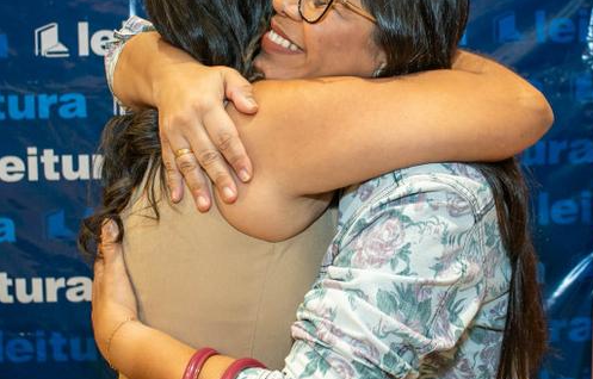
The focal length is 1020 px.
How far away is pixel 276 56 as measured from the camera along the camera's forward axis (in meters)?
1.26

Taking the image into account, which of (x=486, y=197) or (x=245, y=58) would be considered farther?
(x=245, y=58)

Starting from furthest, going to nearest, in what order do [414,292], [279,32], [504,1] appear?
[504,1] → [279,32] → [414,292]

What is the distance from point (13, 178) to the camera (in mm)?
3103

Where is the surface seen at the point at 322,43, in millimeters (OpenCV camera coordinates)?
(31, -172, 1193)

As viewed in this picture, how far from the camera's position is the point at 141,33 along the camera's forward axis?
1548 millimetres

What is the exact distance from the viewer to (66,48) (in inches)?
120

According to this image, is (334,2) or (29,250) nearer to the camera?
(334,2)

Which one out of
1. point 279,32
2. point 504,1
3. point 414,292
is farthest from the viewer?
point 504,1

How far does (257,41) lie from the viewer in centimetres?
130

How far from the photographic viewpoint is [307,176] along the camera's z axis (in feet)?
3.51

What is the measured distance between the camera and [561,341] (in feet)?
9.88

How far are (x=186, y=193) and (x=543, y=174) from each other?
76.9 inches

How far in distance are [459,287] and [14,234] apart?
229 cm

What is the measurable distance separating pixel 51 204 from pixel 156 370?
2.05 metres

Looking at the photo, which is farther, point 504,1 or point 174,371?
point 504,1

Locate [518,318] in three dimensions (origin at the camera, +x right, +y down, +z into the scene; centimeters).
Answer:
(27, 16, 127)

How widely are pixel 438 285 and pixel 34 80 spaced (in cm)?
229

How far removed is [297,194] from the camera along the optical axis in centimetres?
110

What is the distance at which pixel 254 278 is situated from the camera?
3.81 feet

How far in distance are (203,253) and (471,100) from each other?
35cm

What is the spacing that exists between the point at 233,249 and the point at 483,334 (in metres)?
0.33

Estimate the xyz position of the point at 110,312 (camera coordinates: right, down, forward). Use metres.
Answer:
(-0.23, 0.15, 1.26)
